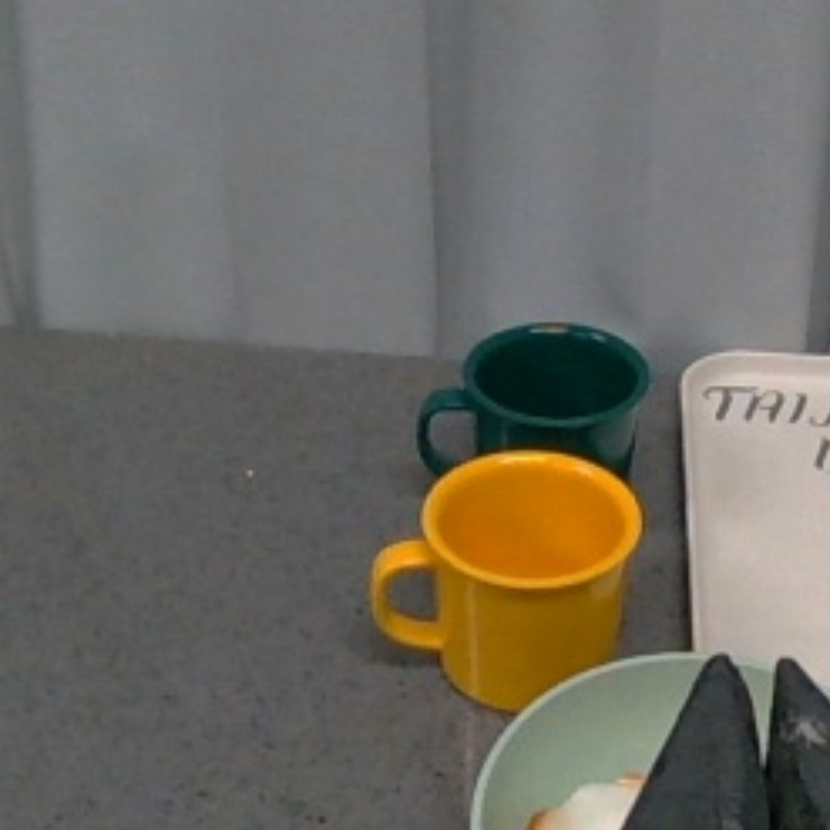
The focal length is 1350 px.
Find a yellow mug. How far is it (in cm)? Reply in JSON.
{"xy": [532, 532], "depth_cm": 50.5}
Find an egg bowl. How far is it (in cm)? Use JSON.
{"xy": [599, 727], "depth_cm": 42.8}
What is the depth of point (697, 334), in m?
0.691
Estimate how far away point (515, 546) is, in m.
0.504
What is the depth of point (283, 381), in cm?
67.9
